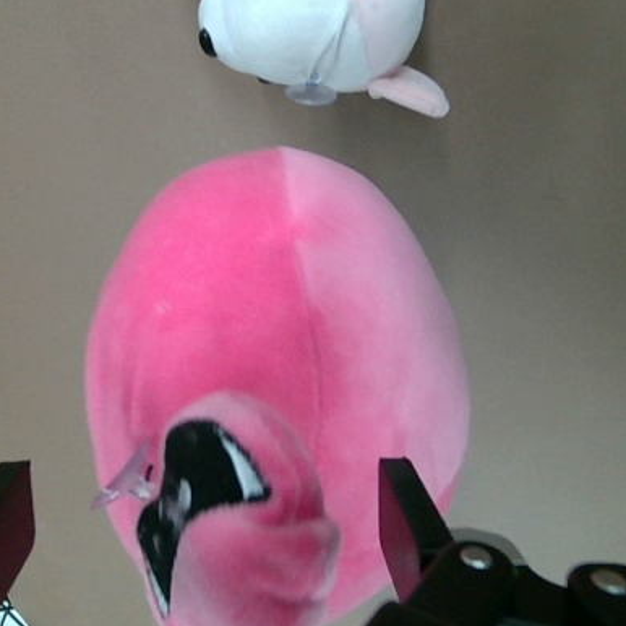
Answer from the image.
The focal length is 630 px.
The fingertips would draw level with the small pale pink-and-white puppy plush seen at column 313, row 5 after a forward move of 14.2 centimeters.
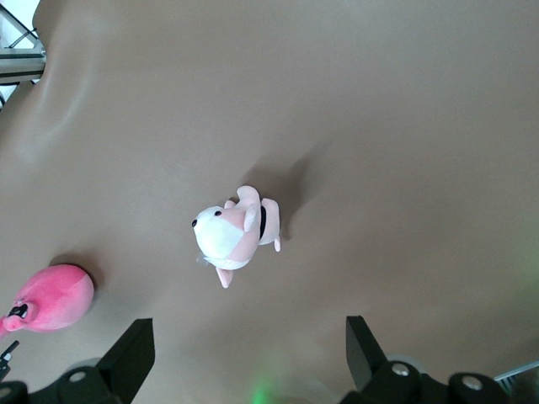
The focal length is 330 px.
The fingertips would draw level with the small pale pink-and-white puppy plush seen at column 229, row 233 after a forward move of 35.6 centimeters.
